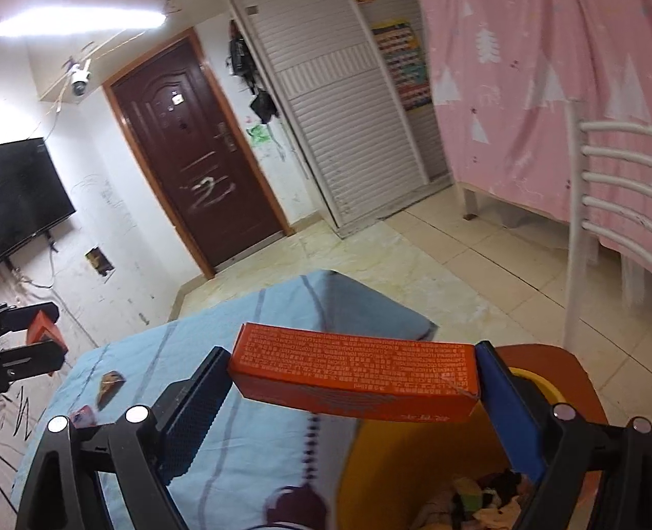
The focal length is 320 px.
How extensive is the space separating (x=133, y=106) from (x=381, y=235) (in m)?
2.271

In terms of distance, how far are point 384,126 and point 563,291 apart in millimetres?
1537

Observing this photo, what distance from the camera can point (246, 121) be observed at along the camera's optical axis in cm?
229.0

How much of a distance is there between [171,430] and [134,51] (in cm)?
268.2

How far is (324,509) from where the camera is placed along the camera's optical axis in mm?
150

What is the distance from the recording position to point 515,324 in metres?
1.016

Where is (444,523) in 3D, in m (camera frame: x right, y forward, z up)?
(0.145, 0.284, -0.337)

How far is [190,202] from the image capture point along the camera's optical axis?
97.48 inches

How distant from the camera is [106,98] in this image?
1871 millimetres

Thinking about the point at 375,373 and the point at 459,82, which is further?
the point at 459,82

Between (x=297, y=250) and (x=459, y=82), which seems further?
(x=297, y=250)

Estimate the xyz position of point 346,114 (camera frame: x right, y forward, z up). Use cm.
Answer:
(11.8, 188.9, 97.9)

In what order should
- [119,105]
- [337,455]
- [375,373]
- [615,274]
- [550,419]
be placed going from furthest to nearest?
1. [119,105]
2. [615,274]
3. [337,455]
4. [375,373]
5. [550,419]

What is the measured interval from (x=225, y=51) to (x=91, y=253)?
178.7 centimetres

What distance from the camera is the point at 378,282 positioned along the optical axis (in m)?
1.625

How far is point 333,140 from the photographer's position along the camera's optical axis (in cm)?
193.7

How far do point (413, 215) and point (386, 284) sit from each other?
0.718 m

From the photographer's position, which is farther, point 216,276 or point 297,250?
point 216,276

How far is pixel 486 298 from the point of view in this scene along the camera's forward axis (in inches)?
47.02

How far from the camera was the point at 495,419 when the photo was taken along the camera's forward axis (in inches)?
3.24

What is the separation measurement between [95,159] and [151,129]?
0.540 metres

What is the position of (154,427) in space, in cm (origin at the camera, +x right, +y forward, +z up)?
(-4.7, 6.8, -4.3)

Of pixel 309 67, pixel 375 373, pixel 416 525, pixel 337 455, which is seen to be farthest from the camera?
pixel 309 67
